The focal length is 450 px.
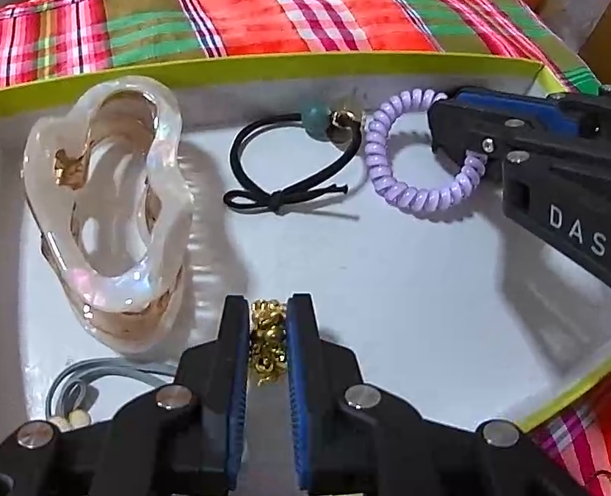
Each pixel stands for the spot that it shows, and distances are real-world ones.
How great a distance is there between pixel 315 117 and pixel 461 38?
14.5 cm

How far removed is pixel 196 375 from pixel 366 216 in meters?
0.103

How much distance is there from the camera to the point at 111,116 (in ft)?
0.464

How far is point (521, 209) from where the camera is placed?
4.55 inches

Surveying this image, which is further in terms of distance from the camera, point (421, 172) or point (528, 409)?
point (421, 172)

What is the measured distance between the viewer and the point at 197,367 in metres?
0.091

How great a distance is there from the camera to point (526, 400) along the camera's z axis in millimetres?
150

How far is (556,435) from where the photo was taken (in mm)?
147

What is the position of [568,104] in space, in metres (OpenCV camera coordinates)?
(0.101, -0.050, 0.144)

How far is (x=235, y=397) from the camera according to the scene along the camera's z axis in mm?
83

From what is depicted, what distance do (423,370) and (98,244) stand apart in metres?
0.118

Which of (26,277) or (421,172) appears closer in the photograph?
(26,277)

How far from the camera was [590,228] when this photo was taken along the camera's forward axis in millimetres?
88

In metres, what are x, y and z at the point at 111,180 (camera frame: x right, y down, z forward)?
(-0.071, -0.024, 0.154)

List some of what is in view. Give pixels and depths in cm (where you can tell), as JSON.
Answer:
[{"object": "teal bead", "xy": [315, 120], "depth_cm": 18.1}, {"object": "small gold bead ornament", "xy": [266, 341], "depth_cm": 12.6}, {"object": "purple spiral hair tie", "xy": [412, 180]}]

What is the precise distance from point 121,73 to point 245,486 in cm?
14.3

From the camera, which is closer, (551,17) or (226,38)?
(226,38)

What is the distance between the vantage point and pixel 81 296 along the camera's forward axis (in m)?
0.099
